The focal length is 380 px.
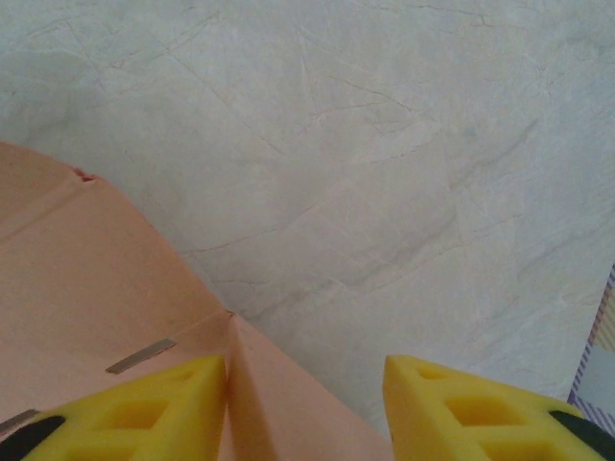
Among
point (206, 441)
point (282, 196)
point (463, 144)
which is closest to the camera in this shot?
point (206, 441)

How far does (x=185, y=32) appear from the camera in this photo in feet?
0.430

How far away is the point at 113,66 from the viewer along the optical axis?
123 mm

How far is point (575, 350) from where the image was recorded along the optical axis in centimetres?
45.1

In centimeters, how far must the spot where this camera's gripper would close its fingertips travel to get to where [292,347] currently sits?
11.3

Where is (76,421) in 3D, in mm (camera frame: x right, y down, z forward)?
(-37, 31, 62)

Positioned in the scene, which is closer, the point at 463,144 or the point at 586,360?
the point at 463,144

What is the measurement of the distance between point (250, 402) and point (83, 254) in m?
0.072

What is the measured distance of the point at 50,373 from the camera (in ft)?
0.411

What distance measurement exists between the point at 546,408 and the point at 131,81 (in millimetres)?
143

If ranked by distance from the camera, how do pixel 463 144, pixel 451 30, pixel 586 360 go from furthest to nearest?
pixel 586 360
pixel 463 144
pixel 451 30

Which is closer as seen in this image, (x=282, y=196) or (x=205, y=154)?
(x=205, y=154)

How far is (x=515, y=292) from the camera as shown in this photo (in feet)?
1.058

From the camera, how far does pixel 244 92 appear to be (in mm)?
148

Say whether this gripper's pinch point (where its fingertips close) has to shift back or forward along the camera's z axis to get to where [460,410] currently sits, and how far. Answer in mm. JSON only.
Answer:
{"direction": "back", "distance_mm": 21}

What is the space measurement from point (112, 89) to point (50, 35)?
21 millimetres

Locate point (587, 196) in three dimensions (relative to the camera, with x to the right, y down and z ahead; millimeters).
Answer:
(263, -33, 343)

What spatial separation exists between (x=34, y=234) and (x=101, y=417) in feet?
0.237

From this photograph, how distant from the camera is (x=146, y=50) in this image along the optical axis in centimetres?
12.6

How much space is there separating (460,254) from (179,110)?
20.7 centimetres

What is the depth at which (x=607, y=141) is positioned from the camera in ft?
1.089

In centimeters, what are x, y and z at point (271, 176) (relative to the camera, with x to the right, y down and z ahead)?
(-1.3, -2.4, 16.6)

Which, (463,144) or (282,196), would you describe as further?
(463,144)

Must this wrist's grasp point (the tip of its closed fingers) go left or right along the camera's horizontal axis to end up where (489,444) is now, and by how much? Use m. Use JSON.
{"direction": "right", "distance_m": 0.028}

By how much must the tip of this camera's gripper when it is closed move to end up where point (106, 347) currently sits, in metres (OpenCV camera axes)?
(-0.066, 0.004, 0.033)

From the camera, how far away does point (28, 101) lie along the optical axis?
114 millimetres
